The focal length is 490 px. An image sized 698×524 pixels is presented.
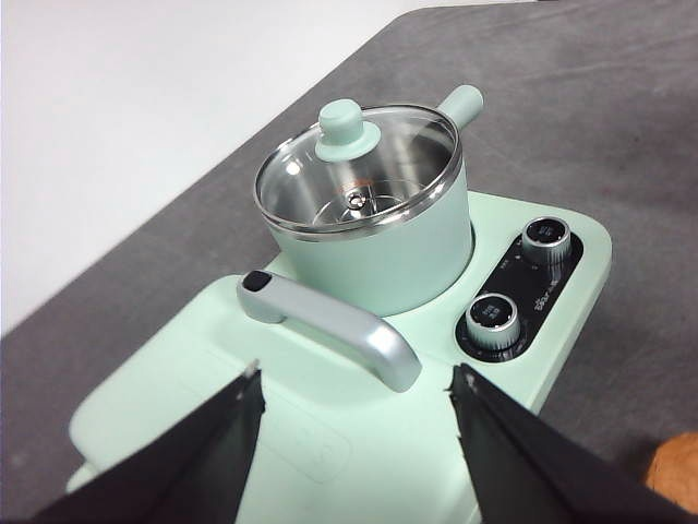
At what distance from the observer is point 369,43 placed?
94.2cm

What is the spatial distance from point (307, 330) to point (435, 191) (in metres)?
0.127

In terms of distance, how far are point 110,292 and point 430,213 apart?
0.440 m

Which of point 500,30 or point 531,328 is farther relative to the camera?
point 500,30

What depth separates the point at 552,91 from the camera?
2.105 feet

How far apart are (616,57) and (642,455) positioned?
55.0 cm

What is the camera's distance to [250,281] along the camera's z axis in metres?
0.337

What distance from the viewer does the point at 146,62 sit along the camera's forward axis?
63.5 cm

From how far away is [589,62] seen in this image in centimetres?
66.5

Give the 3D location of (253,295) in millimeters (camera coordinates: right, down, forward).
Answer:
(-69, 22, 328)

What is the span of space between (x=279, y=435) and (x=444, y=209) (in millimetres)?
176

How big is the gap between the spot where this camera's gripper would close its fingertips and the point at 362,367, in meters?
0.183

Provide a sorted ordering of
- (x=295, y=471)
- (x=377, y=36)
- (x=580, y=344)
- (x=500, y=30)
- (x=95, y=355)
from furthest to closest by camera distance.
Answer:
(x=377, y=36) > (x=500, y=30) > (x=95, y=355) > (x=580, y=344) > (x=295, y=471)

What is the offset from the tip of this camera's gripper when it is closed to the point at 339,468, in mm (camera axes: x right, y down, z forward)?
(-10, 79, 140)

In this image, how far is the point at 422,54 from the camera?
836 mm

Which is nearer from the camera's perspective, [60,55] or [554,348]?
[554,348]

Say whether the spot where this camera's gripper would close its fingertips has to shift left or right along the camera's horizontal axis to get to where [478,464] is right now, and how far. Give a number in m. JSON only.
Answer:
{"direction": "right", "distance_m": 0.024}

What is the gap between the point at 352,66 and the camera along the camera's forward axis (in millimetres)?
883

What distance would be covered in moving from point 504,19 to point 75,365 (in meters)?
0.817

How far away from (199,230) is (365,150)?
360 millimetres

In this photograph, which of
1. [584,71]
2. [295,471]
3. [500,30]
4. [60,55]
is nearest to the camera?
[295,471]

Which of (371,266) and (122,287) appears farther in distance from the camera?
(122,287)

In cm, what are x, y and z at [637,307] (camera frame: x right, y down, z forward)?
(21.6, 3.4, 38.4)

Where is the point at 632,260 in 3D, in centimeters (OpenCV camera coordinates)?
(23.0, -0.2, 41.6)

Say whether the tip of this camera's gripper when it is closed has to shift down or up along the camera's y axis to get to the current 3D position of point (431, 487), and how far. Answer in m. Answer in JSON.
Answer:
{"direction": "down", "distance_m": 0.080}

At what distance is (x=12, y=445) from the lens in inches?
18.10

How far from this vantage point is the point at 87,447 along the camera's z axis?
32.4 centimetres
